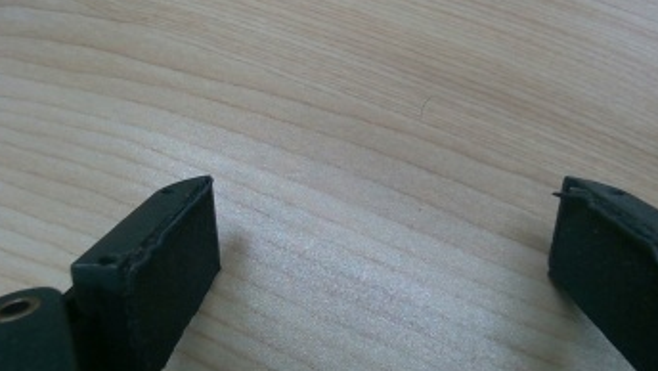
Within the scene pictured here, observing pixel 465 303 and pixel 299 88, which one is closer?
pixel 465 303

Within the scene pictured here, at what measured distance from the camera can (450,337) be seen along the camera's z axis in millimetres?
95

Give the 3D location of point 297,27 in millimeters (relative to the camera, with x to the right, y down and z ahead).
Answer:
(-11, -54, 140)

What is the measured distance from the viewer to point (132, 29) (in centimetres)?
14.3

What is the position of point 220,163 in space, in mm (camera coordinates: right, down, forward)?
(-30, -6, 118)

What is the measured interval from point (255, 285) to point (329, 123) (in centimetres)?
5.1

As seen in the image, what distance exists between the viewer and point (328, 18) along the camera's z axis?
0.464 feet

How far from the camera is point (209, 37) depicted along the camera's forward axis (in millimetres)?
140

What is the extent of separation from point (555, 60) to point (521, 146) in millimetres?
37

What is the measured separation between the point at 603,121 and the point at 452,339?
0.261 feet

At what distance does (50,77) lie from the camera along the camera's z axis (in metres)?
0.14

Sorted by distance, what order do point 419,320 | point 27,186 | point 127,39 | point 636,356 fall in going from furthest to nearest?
point 127,39 → point 27,186 → point 419,320 → point 636,356

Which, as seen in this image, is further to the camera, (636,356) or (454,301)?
(454,301)

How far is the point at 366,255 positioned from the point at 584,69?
0.09 meters

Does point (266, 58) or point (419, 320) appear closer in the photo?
point (419, 320)

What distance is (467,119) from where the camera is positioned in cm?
12.1

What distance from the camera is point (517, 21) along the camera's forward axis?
13.7 cm

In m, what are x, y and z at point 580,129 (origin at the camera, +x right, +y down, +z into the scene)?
(0.074, -0.017, 0.118)

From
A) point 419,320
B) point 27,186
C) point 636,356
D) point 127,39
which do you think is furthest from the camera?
point 127,39

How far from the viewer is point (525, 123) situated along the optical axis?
0.393 ft

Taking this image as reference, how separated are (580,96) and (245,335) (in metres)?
0.12

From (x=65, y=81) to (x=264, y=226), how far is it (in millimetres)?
84

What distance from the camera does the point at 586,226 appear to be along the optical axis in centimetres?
7.5
